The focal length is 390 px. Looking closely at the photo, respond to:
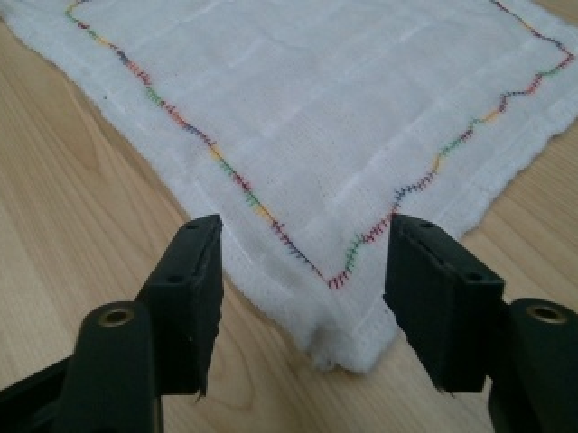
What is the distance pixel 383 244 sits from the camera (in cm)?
16.1

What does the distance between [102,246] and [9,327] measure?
41 mm

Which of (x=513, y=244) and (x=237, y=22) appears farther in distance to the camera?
(x=237, y=22)

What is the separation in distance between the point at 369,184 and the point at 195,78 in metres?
0.11

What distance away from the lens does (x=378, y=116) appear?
199 mm

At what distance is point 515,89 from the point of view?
0.721ft

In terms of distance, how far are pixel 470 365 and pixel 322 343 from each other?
0.236ft

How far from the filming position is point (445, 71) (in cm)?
22.4

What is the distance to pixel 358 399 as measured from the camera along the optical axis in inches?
5.10

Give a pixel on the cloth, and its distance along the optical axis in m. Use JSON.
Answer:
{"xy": [324, 118], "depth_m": 0.191}

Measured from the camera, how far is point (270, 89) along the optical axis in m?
0.20

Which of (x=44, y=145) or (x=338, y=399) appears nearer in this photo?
(x=338, y=399)

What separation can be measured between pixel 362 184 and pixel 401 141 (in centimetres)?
3.6

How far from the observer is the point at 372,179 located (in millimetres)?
177

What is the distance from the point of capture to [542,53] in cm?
23.9

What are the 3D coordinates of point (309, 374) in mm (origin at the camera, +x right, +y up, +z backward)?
(7, -53, -132)

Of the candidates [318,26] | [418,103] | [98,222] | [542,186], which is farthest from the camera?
[318,26]

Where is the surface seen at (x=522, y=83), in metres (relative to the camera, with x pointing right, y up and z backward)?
(0.130, 0.074, -0.223)
